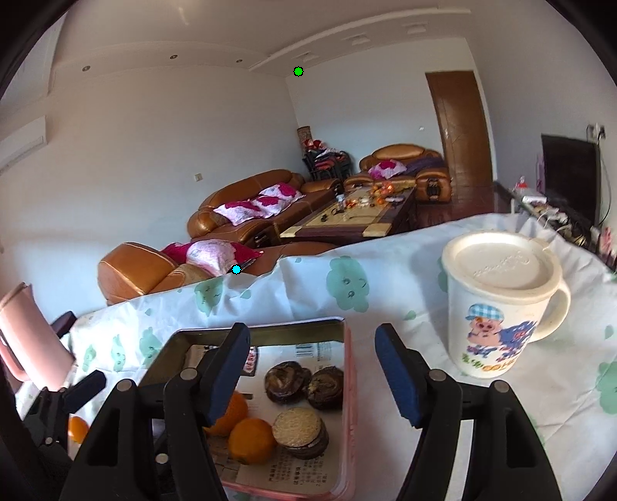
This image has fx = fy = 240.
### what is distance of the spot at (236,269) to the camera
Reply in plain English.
The spot at (236,269) has a depth from the camera of 1.39 m.

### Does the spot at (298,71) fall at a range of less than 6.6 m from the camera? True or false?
true

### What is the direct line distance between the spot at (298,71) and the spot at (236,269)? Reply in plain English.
In the real scene, the spot at (298,71) and the spot at (236,269) are separated by 4.36 m, point to point.

